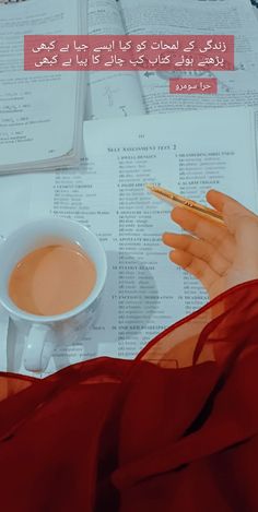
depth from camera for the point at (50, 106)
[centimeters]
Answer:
81.7 centimeters
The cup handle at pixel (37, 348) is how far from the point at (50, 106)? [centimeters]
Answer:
30.4 centimeters
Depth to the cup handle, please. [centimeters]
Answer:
62.4 centimeters
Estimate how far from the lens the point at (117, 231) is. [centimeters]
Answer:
75.4 centimeters
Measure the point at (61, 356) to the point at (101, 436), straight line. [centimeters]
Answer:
12.4 centimeters
